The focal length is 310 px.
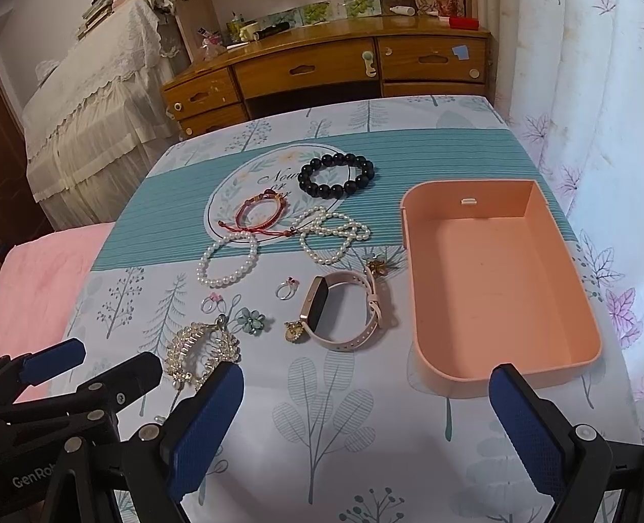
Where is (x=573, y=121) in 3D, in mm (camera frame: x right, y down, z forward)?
(390, -237, 343)

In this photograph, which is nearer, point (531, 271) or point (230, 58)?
point (531, 271)

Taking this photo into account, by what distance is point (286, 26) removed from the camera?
1.250 meters

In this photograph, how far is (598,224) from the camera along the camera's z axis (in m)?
0.301

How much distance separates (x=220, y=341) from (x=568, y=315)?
0.298 meters

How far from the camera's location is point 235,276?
31.8 centimetres

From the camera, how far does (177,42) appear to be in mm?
1144

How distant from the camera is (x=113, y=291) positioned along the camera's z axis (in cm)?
36.9

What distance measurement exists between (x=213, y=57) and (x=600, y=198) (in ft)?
4.938

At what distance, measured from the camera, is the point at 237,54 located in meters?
1.019

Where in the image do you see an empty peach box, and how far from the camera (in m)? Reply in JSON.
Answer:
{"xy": [489, 280], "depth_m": 0.236}

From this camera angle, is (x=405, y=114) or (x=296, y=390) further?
(x=405, y=114)

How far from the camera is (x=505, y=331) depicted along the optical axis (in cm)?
20.7

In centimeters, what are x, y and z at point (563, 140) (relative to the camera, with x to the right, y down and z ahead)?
(40.5, -22.0, 39.2)

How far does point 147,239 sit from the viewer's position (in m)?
0.423

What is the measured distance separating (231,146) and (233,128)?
9.4 centimetres

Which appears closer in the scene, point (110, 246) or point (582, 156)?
point (582, 156)

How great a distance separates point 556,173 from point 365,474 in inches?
22.72
